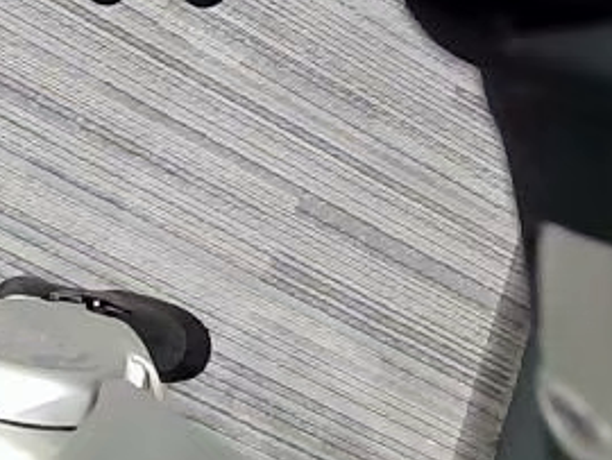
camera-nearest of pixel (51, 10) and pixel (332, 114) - Pixel (51, 10)
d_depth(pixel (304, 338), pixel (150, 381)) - 14.8 in
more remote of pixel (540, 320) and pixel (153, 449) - Pixel (153, 449)
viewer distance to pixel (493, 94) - 2.5 in
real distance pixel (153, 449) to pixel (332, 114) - 22.4 in
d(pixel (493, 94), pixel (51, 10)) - 24.4 in
